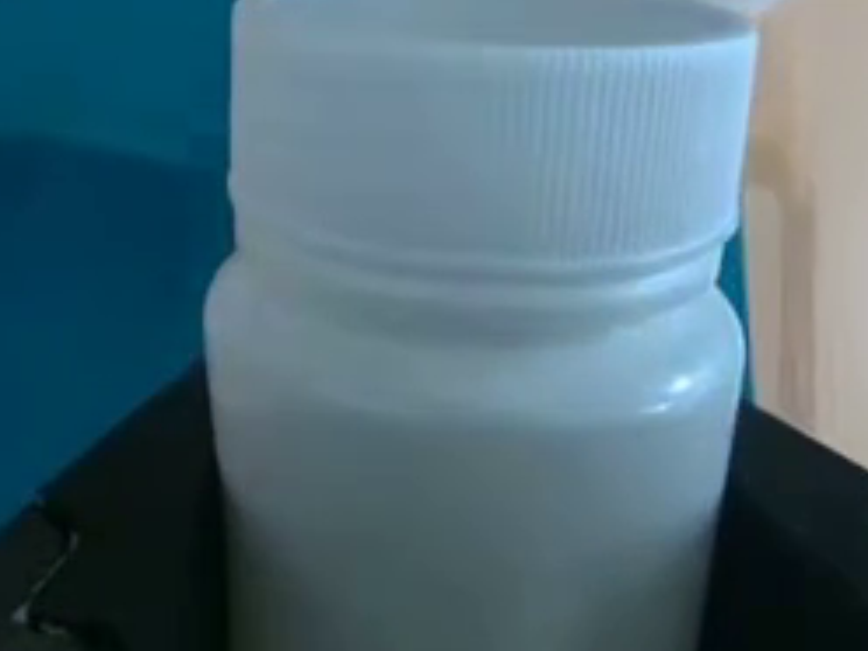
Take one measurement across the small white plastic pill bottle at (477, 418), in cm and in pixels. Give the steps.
Physical size ≈ 3.4 cm
Opposite edges: (215, 418), (733, 418)
Size in the image = 733 - 215 = 518 px
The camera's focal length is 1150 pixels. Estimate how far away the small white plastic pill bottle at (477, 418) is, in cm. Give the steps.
Distance = focal length × physical size / size in the image = 1150 × 3.4 / 518 = 7.5 cm
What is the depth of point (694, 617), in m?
0.09
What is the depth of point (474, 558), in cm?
7.0
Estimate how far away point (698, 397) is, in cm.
7.0
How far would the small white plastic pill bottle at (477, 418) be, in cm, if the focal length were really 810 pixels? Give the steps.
Distance = focal length × physical size / size in the image = 810 × 3.4 / 518 = 5.3 cm
